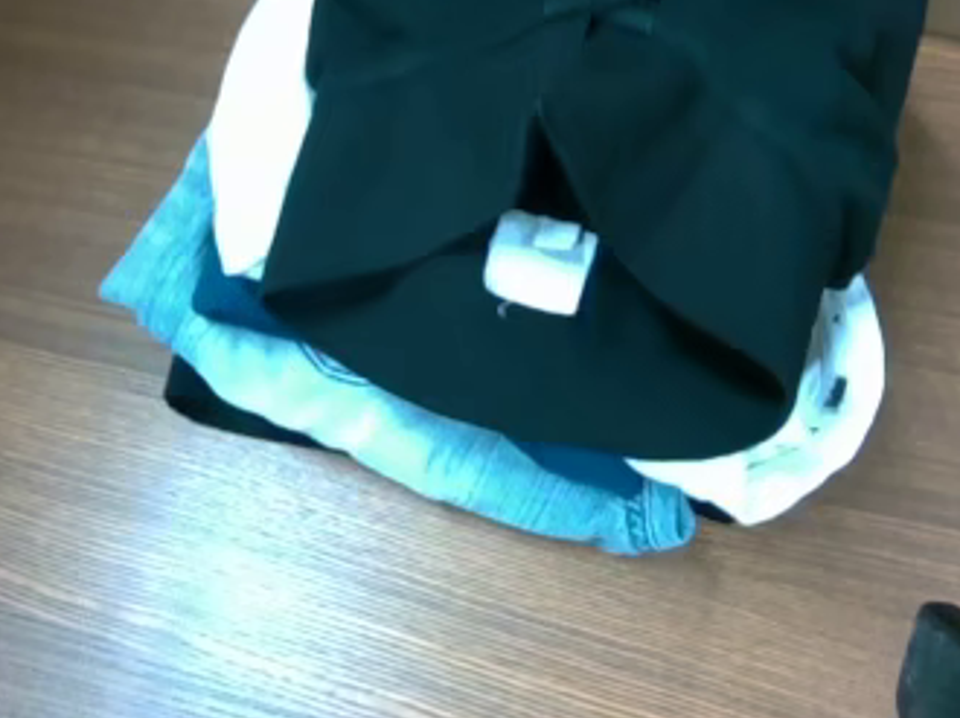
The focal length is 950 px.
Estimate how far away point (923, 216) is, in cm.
43.4
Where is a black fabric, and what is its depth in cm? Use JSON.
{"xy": [615, 33], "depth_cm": 26.6}
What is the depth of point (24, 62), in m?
0.51
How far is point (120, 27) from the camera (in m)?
0.51
